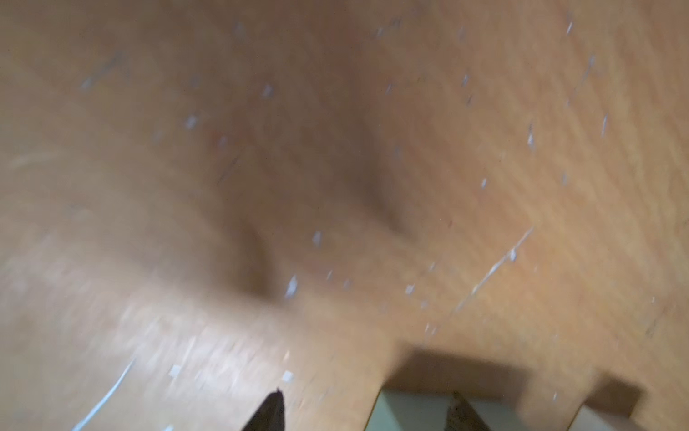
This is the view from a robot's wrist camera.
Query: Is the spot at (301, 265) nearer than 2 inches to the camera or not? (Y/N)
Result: N.
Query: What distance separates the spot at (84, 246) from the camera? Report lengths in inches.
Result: It's 3.8 inches away.
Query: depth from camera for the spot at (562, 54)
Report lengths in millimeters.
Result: The spot at (562, 54) sits about 142 millimeters away.
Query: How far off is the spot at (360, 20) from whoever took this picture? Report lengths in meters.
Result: Depth: 0.110 meters.
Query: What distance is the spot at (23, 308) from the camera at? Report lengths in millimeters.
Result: Close to 96 millimeters.
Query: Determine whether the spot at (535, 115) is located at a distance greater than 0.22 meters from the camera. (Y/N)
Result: N.
